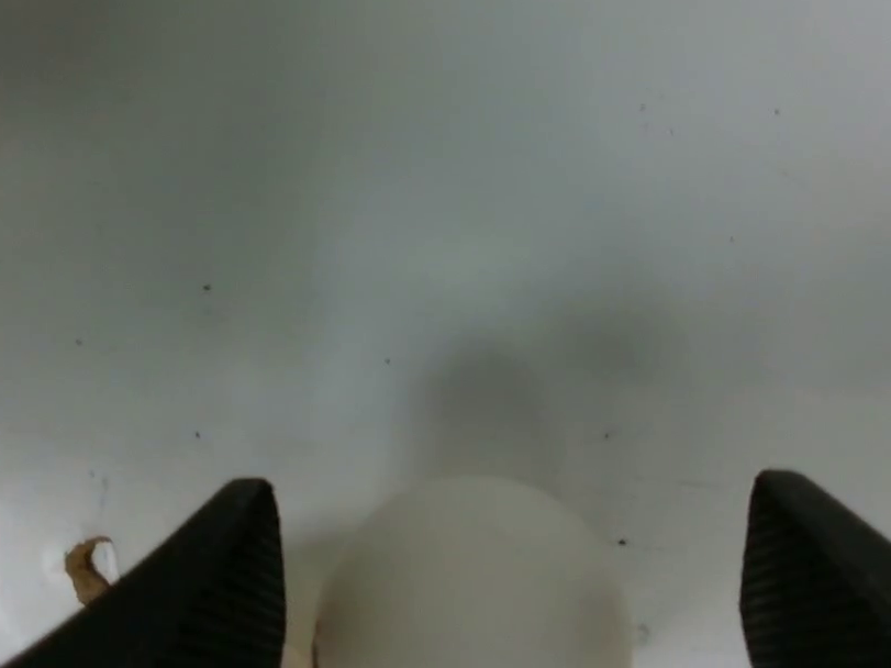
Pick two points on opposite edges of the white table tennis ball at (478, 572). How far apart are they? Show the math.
Actual size ≈ 4.1 cm
Opposite edges: (333, 572), (613, 572)
Size in the image = 613 - 333 = 280 px
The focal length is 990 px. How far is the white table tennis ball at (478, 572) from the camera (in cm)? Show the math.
Depth = focal length · actual size / size in the image = 990 · 4.1 / 280 = 14.5 cm
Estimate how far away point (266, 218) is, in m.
0.143
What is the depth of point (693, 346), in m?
0.147
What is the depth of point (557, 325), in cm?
14.6
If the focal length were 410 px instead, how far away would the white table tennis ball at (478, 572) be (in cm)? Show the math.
Depth = focal length · actual size / size in the image = 410 · 4.1 / 280 = 6.0 cm
